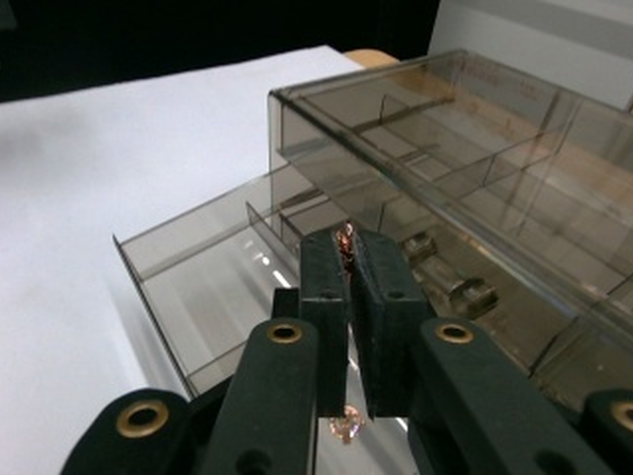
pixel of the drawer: (214, 287)
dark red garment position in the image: no dark red garment in this image
